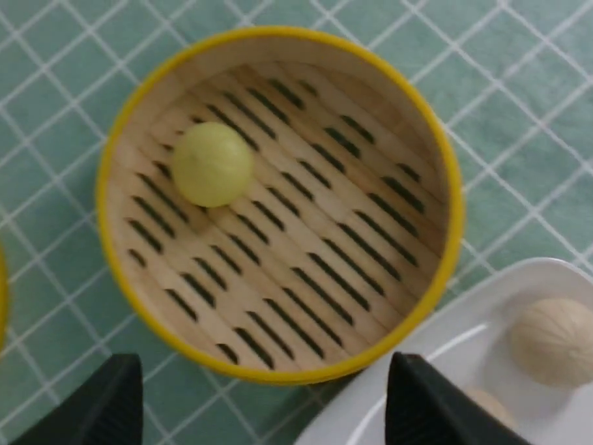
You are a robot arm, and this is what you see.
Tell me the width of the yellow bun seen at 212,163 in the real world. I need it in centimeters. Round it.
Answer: 5 centimeters
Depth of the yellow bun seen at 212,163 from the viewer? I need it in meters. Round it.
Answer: 0.37 meters
